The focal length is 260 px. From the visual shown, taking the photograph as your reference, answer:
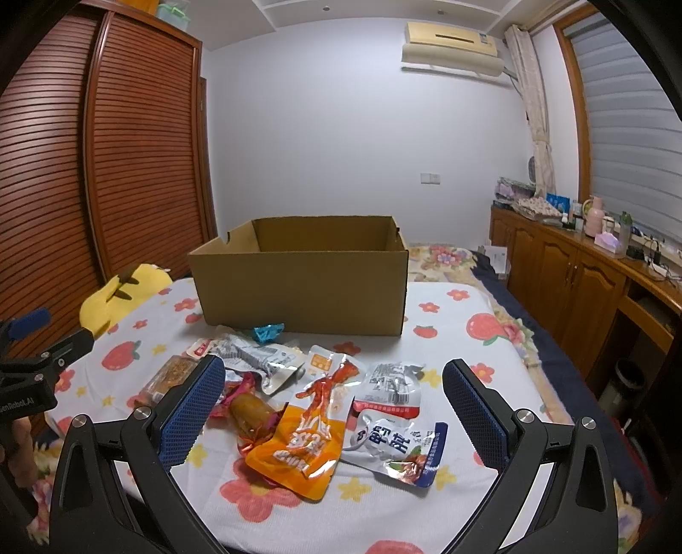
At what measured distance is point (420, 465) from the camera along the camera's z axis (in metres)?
0.160

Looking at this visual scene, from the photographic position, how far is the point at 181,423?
0.064 metres

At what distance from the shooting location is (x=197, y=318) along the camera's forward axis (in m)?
0.406

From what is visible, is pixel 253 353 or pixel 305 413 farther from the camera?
pixel 253 353

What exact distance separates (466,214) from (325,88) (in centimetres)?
159.0

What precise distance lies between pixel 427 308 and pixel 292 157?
1.980m

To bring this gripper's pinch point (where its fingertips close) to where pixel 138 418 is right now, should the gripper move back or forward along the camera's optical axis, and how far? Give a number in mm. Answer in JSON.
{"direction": "back", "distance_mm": 74}

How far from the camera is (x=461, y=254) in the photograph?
134.0 cm

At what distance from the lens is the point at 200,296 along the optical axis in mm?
363

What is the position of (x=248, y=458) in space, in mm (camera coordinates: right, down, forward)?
(-67, 137, 164)

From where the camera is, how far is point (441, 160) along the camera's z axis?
1853 millimetres

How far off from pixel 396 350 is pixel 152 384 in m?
0.301

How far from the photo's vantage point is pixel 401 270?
0.304m

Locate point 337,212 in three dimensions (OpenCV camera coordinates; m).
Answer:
(0.029, -0.585, 2.152)

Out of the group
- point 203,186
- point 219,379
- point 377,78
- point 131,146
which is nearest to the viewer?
point 219,379

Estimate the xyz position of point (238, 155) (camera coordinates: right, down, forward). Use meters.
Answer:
(-0.842, -1.124, 2.018)

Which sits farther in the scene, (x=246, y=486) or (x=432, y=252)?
(x=432, y=252)

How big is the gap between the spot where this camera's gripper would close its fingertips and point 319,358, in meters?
0.165

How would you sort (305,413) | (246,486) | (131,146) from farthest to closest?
(131,146) → (305,413) → (246,486)

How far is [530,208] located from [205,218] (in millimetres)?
2037

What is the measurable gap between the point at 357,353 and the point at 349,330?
0.131 ft

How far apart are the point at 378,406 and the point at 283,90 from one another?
7.667 ft

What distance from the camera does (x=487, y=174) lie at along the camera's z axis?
1828 millimetres

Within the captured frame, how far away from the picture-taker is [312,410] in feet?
0.725

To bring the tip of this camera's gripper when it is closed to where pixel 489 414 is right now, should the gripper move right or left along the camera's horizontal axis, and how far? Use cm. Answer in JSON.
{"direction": "right", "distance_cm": 4.8}

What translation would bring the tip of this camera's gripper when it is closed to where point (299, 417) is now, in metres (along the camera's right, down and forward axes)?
(-0.031, 0.083, 0.081)

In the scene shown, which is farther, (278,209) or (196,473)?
(278,209)
